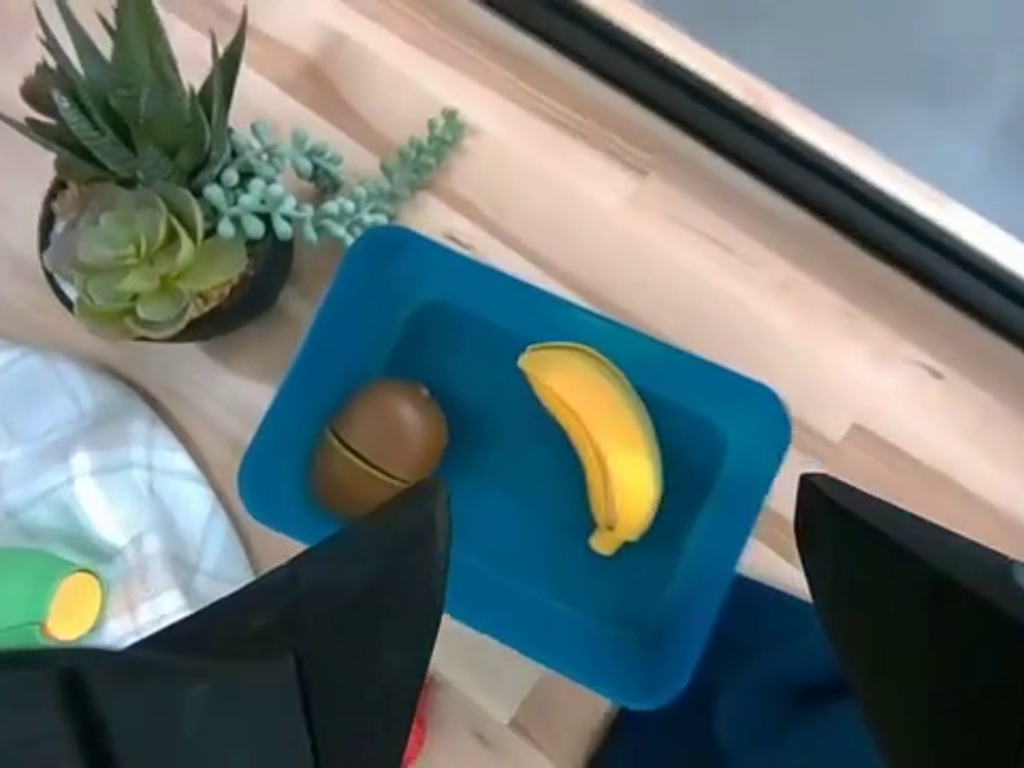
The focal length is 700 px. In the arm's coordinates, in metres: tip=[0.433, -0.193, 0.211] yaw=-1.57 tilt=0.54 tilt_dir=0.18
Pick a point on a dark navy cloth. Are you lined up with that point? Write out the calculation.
Dark navy cloth: at (762, 713)
Where the gripper would land: (638, 504)
Gap right in the picture ≈ 0.047 m
Gap up in the picture ≈ -0.082 m
Picture right, in the arm's axes = (cos(yaw), sin(yaw)) = (cos(-1.57), sin(-1.57)) = (0.001, -1.000)
Picture up, in the arm's axes = (-sin(yaw), cos(yaw)) = (1.000, 0.001)
Move = gap right × picture right + gap up × picture up = 0.047 × (0.001, -1.000) + (-0.082) × (1.000, 0.001) = (-0.082, -0.047) m
Goal = tip + move = (0.433, -0.193) + (-0.082, -0.047) = (0.351, -0.240) m
Length of the move = √((-0.082)² + (-0.047)²) = 0.095 m
Lined up (within 0.02 m)? 0.095 ≥ 0.02, so no
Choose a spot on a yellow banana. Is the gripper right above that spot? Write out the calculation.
Yellow banana: at (583, 387)
Where the gripper would land: (638, 504)
Gap right in the picture ≈ -0.023 m
Gap up in the picture ≈ 0.049 m
Picture right, in the arm's axes = (cos(yaw), sin(yaw)) = (cos(-1.57), sin(-1.57)) = (0.001, -1.000)
Picture up, in the arm's axes = (-sin(yaw), cos(yaw)) = (1.000, 0.001)
Move = gap right × picture right + gap up × picture up = -0.023 × (0.001, -1.000) + 0.049 × (1.000, 0.001) = (0.049, 0.023) m
Goal = tip + move = (0.433, -0.193) + (0.049, 0.023) = (0.482, -0.170) m
Length of the move = √(0.049² + 0.023²) = 0.054 m
Lined up (within 0.02 m)? 0.054 ≥ 0.02, so no
